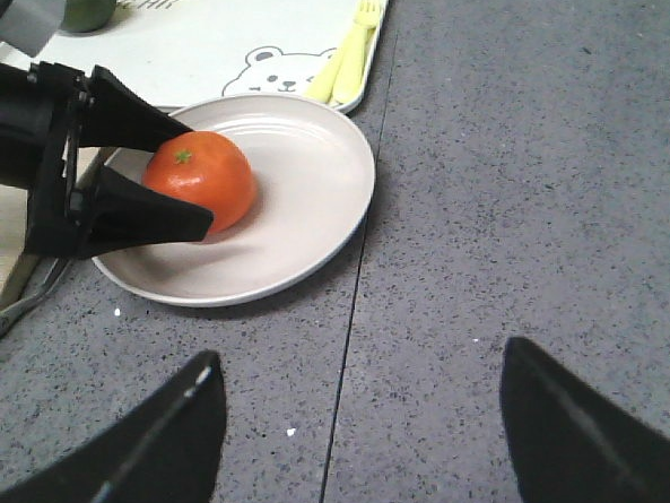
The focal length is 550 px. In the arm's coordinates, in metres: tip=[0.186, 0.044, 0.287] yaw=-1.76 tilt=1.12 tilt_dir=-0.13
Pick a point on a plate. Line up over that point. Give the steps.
Plate: pixel (310, 156)
Going straight down, the gripper lands: below the picture
Gap right in the picture: about -0.061 m
Gap up in the picture: about 0.274 m
Picture right, in the arm's axes = (cos(yaw), sin(yaw)) = (cos(-1.76), sin(-1.76)) = (-0.188, -0.982)
Picture up, in the arm's axes = (-sin(yaw), cos(yaw)) = (0.982, -0.188)
Move = gap right * picture right + gap up * picture up = -0.061 * (-0.188, -0.982) + 0.274 * (0.982, -0.188) = (0.281, 0.008) m
Target = tip + move = (0.186, 0.044) + (0.281, 0.008) = (0.467, 0.052) m
Distance to move = sqrt(0.281^2 + 0.008^2) = 0.281 m
Lined up to begin with (within 0.02 m)? 0.281 >= 0.02, so no
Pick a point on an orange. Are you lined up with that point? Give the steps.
Orange: pixel (199, 167)
Going straight down, the gripper lands: below the picture
Gap right in the picture: about -0.117 m
Gap up in the picture: about 0.210 m
Picture right, in the arm's axes = (cos(yaw), sin(yaw)) = (cos(-1.76), sin(-1.76)) = (-0.188, -0.982)
Picture up, in the arm's axes = (-sin(yaw), cos(yaw)) = (0.982, -0.188)
Move = gap right * picture right + gap up * picture up = -0.117 * (-0.188, -0.982) + 0.210 * (0.982, -0.188) = (0.228, 0.075) m
Target = tip + move = (0.186, 0.044) + (0.228, 0.075) = (0.414, 0.119) m
Distance to move = sqrt(0.228^2 + 0.075^2) = 0.240 m
Lined up (within 0.02 m)? 0.240 >= 0.02, so no
